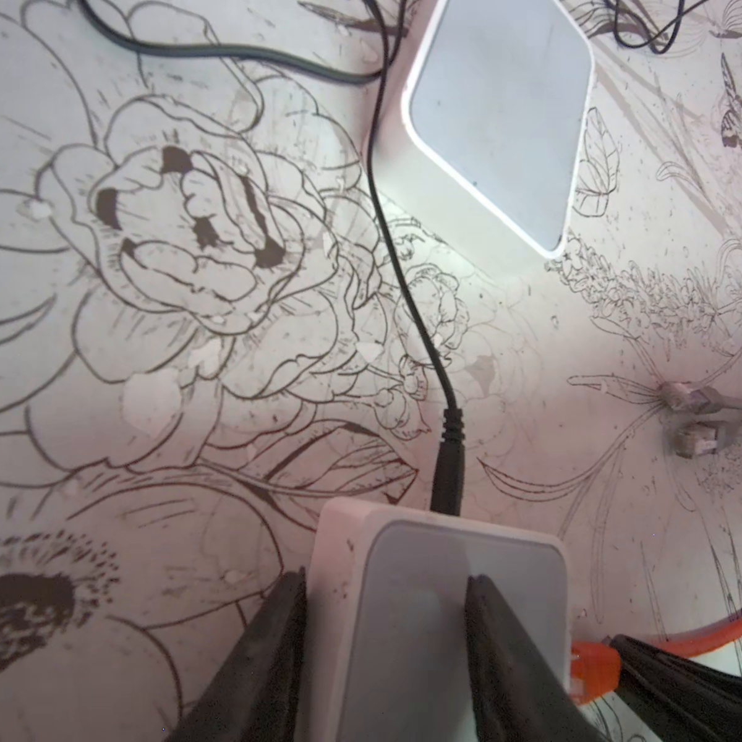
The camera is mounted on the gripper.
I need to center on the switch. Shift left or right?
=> right
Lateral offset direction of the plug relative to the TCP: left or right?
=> right
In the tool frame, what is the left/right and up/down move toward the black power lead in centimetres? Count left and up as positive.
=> [-1.8, 1.0]
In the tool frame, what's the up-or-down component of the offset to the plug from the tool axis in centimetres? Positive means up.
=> -4.6
